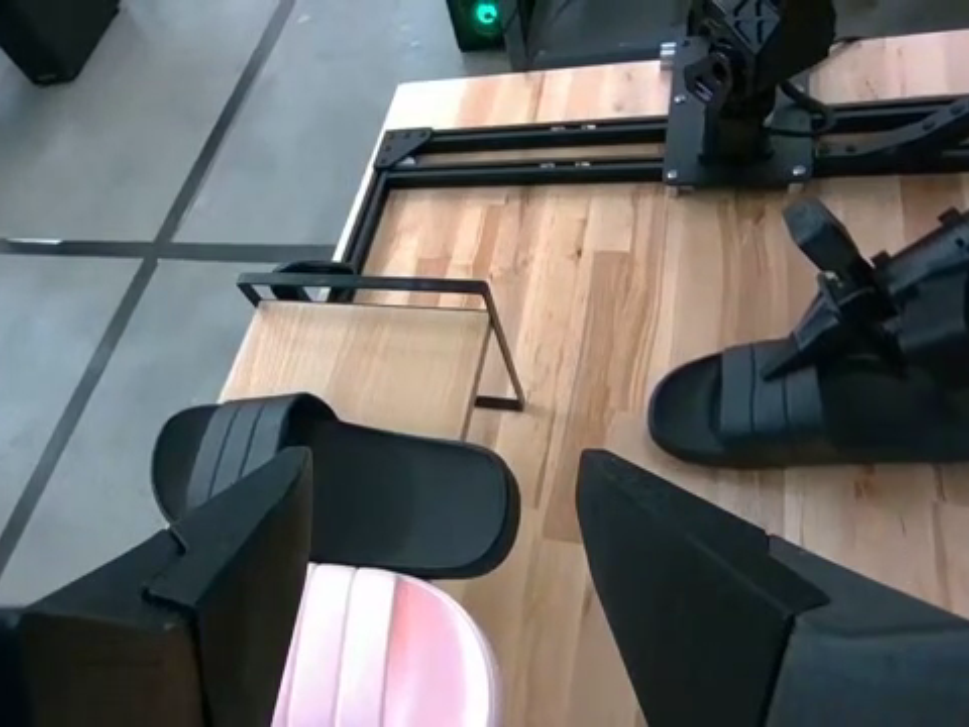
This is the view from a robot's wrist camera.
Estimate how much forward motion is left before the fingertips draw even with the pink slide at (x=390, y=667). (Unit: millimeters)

approximately 156 mm

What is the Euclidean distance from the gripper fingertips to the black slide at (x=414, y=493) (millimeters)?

approximately 281 mm

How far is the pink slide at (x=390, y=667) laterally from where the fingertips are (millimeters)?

left: 14 mm

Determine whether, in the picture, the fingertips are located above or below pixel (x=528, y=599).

above

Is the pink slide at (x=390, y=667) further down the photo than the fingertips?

yes

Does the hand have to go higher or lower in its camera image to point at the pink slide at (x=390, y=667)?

down

